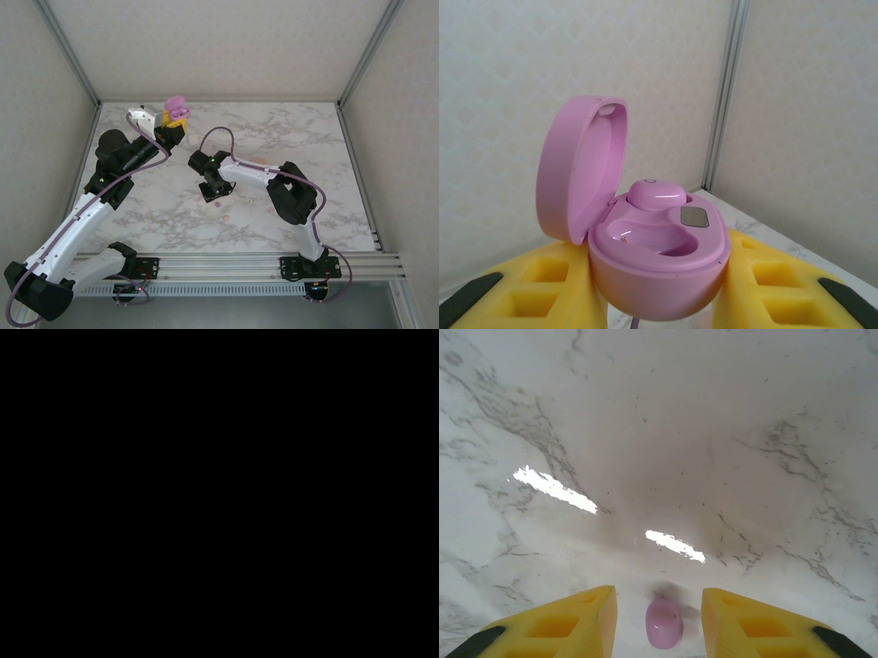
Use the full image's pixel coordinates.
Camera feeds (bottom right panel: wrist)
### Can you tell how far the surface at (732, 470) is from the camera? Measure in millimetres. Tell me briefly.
The distance from the camera to the surface at (732, 470) is 95 millimetres.

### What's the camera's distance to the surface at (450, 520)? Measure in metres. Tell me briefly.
In this image, the depth of the surface at (450, 520) is roughly 0.109 metres.

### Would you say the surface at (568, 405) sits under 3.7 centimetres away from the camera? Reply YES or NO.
NO.

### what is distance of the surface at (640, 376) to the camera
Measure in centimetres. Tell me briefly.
Relative to the camera, the surface at (640, 376) sits at a depth of 8.5 centimetres.

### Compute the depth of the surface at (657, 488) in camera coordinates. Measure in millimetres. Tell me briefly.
The camera sees the surface at (657, 488) at a depth of 99 millimetres.

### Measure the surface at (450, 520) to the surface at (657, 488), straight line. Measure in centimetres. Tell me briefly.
Straight-line distance, the surface at (450, 520) to the surface at (657, 488): 8.7 centimetres.

